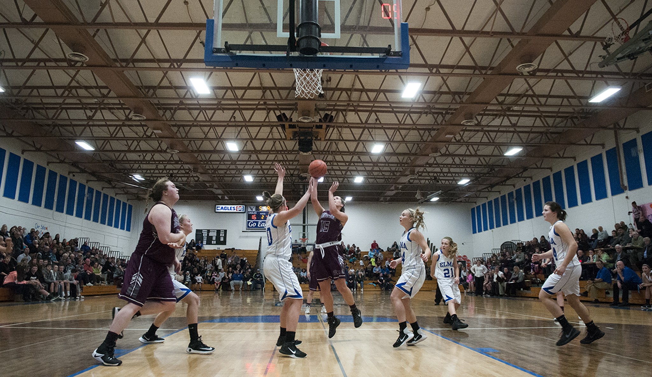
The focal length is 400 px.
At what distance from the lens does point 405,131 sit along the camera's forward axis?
2028cm

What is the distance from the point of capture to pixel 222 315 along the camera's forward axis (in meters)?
9.01

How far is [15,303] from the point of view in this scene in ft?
40.6

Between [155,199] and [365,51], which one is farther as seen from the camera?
[365,51]

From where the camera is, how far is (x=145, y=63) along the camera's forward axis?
1368 cm

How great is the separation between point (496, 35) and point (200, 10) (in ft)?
26.1

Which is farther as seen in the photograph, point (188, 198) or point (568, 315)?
point (188, 198)

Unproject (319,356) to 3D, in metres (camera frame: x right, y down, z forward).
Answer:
(-0.07, 1.79, 4.25)

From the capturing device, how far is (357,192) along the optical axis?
29.6 meters

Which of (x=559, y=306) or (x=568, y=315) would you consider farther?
(x=568, y=315)

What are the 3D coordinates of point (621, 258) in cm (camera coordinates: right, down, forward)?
(982, 233, 1326)

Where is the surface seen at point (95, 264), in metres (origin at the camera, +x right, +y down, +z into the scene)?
(-11.25, 3.69, 19.45)

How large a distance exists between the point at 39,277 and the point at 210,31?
13230mm

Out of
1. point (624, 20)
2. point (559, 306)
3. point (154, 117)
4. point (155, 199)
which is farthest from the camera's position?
point (154, 117)

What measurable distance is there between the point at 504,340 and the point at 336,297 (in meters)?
10.6

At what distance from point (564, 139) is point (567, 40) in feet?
28.4

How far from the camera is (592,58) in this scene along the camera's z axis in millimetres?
13367

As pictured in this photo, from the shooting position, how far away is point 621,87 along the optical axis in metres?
14.6

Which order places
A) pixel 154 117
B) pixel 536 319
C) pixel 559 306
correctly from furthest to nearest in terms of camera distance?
pixel 154 117, pixel 536 319, pixel 559 306

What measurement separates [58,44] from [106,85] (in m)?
1.79

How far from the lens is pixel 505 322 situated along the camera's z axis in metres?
7.56

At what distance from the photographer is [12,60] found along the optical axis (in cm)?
1234

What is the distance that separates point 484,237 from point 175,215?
29.0 meters
